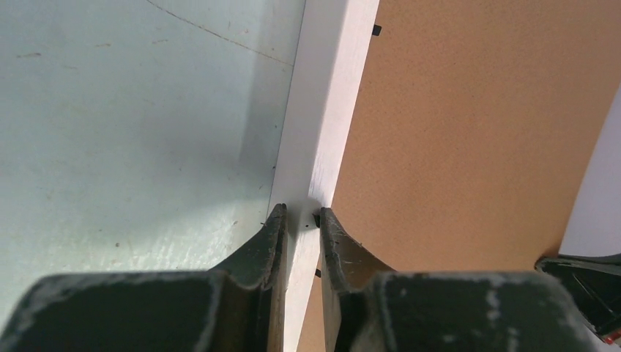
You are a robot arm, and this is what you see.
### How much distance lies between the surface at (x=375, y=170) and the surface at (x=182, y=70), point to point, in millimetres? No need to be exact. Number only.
104

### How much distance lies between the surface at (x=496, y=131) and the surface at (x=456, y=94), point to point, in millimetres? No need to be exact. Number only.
59

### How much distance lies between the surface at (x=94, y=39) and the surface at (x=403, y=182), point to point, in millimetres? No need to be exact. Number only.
155

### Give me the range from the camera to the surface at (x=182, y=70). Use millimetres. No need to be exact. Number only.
111

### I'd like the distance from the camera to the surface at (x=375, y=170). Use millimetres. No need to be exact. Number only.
168

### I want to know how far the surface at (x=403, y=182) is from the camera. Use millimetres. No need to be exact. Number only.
183

